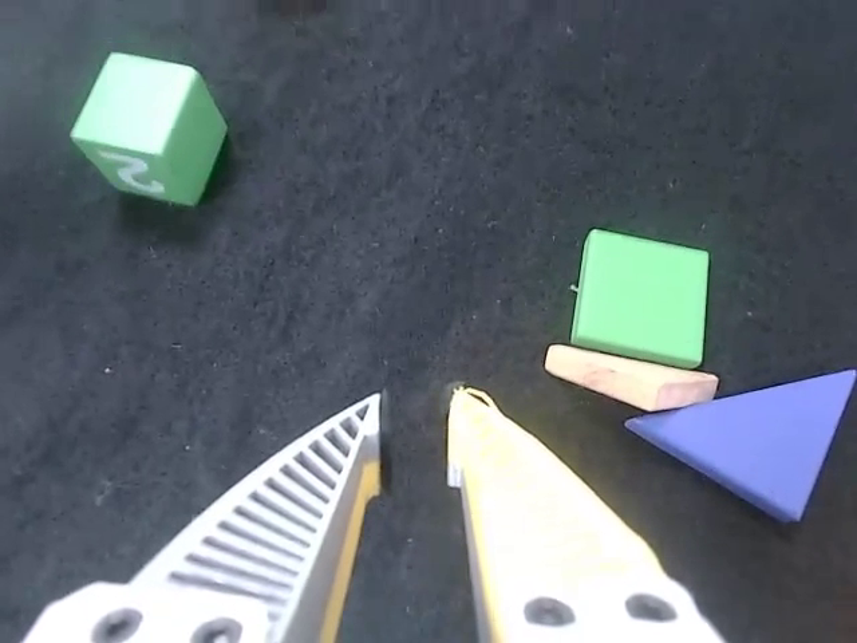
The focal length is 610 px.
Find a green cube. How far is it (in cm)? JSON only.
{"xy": [149, 127], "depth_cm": 16.3}
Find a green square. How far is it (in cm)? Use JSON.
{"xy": [642, 296], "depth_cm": 16.9}
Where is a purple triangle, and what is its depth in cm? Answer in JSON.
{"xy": [761, 434], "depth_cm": 15.7}
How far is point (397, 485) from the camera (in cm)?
16.0
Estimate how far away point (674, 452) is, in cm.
16.1
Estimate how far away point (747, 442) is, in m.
0.157
